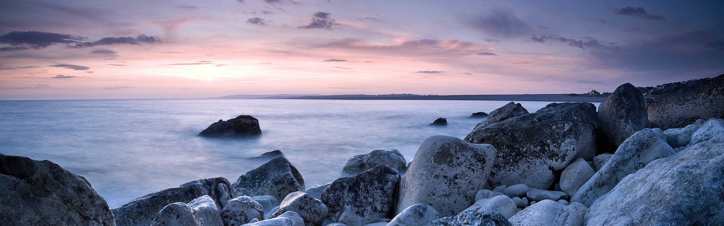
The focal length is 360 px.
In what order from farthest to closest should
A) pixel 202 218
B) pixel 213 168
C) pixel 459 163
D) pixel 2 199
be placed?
pixel 213 168 → pixel 459 163 → pixel 202 218 → pixel 2 199

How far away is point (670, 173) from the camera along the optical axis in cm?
268

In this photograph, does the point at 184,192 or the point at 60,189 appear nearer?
the point at 60,189

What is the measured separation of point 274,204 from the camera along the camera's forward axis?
6105mm

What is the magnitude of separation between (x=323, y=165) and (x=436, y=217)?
27.2ft

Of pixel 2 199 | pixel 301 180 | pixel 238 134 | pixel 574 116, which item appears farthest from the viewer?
pixel 238 134

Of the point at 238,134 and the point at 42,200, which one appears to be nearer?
the point at 42,200

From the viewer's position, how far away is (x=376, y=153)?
863 cm

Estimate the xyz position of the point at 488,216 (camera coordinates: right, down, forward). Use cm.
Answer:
(88, 72, 251)

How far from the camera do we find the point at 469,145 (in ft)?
15.4

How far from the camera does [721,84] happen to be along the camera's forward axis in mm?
7156

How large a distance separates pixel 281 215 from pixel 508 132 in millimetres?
3578

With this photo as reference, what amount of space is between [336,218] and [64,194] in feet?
10.1

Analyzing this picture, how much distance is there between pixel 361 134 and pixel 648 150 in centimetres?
1598

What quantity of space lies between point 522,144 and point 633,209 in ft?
8.98

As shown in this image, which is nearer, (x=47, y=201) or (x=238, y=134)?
(x=47, y=201)

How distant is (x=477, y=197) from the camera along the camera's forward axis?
4.53 m

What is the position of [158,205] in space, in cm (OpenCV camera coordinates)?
(-276, 126, 488)

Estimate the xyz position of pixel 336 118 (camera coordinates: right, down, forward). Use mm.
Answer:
(-2171, 457, 30547)

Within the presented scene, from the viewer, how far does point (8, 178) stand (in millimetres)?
2658

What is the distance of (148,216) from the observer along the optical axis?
4.82m

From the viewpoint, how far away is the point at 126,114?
3725 centimetres

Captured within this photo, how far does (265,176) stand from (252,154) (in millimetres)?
6988
